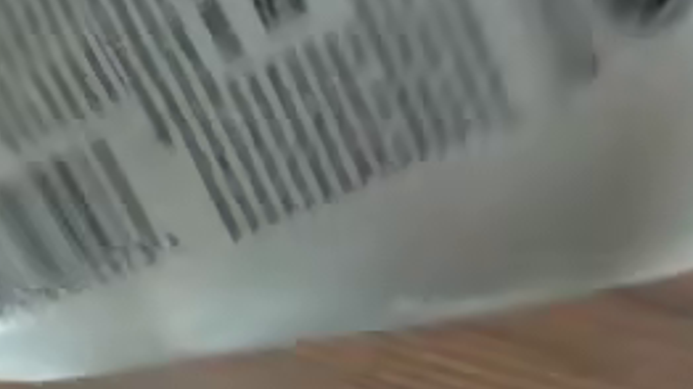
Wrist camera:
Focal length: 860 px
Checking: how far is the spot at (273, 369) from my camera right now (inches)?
Depth: 5.5 in.
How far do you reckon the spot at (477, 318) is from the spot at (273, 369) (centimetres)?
About 3.7 cm.
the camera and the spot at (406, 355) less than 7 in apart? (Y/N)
Y
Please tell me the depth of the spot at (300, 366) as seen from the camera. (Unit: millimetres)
Somewhere near 138 mm.
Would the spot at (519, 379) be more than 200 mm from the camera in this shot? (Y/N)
N
